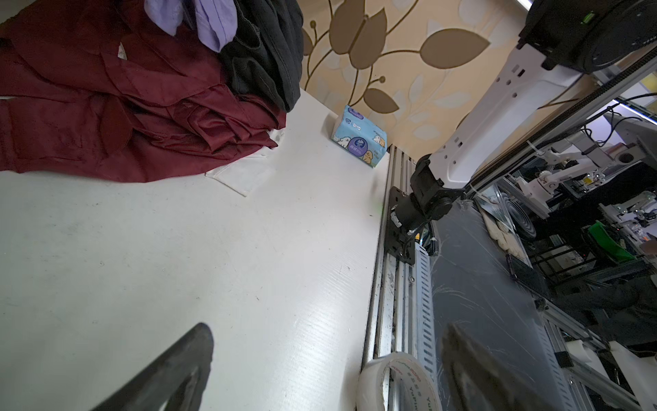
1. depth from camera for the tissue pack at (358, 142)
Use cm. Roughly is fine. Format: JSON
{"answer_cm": 55}
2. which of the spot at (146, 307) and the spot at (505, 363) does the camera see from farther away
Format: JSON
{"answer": "spot at (505, 363)"}
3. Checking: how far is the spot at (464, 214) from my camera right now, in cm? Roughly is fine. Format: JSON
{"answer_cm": 69}
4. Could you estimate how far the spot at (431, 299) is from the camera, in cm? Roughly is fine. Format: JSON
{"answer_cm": 43}
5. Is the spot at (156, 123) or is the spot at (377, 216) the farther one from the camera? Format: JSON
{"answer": "spot at (377, 216)"}
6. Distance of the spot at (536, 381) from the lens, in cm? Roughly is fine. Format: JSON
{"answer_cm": 45}
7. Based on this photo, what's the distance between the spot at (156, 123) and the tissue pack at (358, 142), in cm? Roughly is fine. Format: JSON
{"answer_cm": 39}
